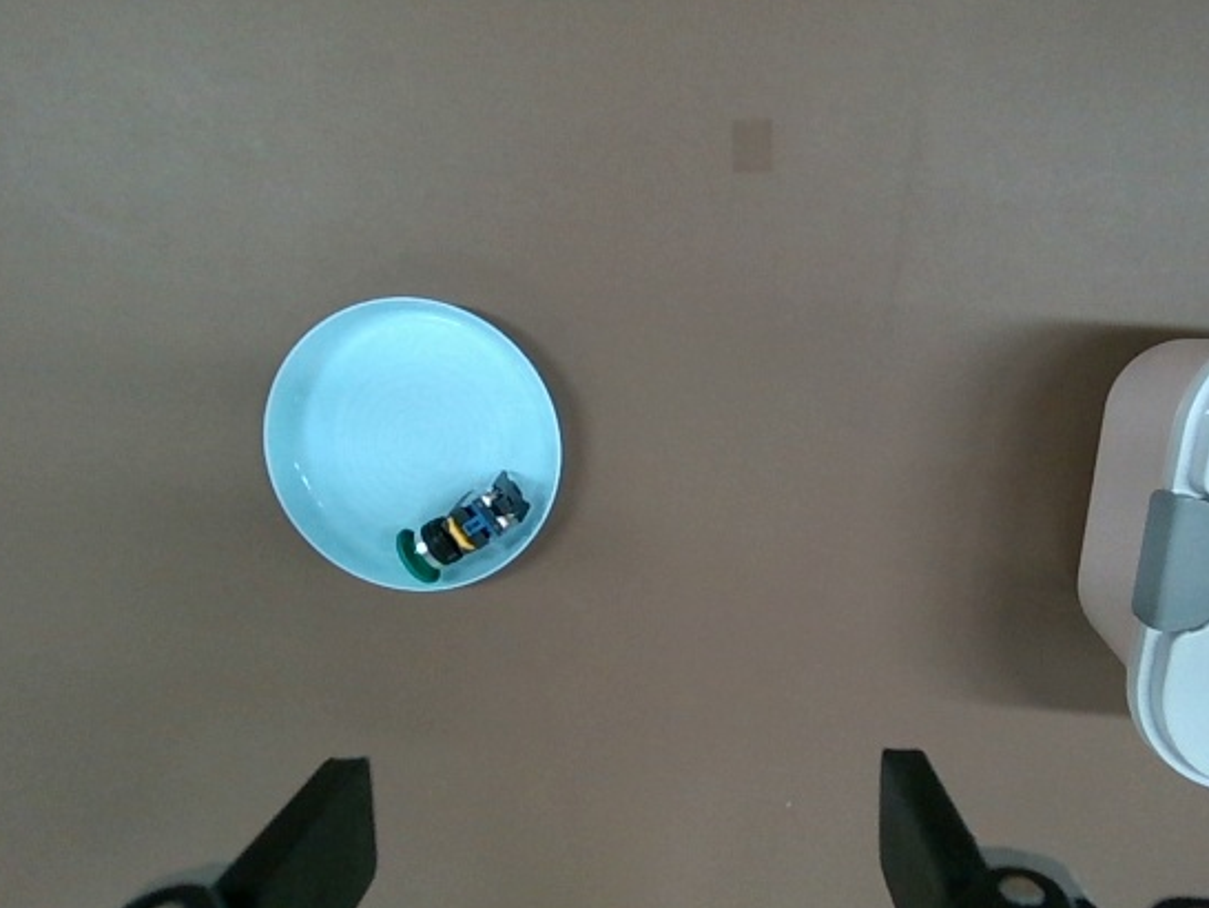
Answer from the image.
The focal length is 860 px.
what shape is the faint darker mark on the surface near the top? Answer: square
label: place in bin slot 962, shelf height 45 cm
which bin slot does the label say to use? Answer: the label says to use bin slot 962.
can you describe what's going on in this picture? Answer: a light blue round plate sits on a brown surface, with a small part that has a green disc-shaped end, a yellow band and a dark body lying near its lower edge. on the right, a pinkish container with a white lid and a grey clasp is partly cut off by the frame. two dark gripper fingers poke in from the bottom.
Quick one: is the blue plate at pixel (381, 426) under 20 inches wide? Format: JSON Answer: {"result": true}
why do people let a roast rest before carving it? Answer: resting lets the juices settle back into the meat so it stays moist when you slice it.
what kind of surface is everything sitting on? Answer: a plain brownish flat surface
